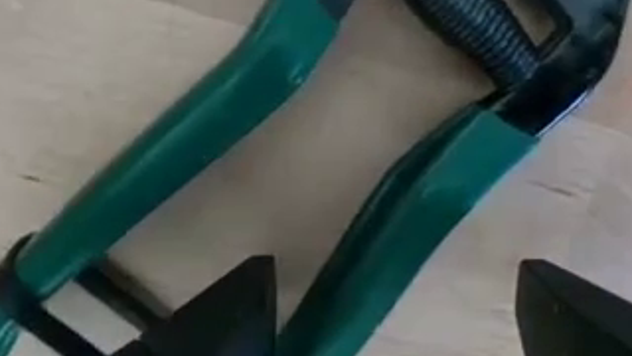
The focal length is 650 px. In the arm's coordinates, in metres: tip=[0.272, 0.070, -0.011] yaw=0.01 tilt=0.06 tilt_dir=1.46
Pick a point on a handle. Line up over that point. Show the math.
Handle: pixel (437, 180)
Spot straight below the gripper: (406, 287)
Error right in the image ≈ 0.003 m
Error up in the image ≈ 0.020 m
Image right, in the arm's axes = (cos(yaw), sin(yaw)) = (cos(0.01), sin(0.01)) = (1.000, 0.010)
Image up, in the arm's axes = (-sin(yaw), cos(yaw)) = (-0.010, 1.000)
Move = error right * image right + error up * image up = 0.003 * (1.000, 0.010) + 0.020 * (-0.010, 1.000) = (0.003, 0.020) m
Goal = tip + move = (0.272, 0.070) + (0.003, 0.020) = (0.275, 0.090) m
Length of the move = sqrt(0.003^2 + 0.020^2) = 0.02022 m
Already lined up (within 0.02 m)? 0.02022 >= 0.02, so no
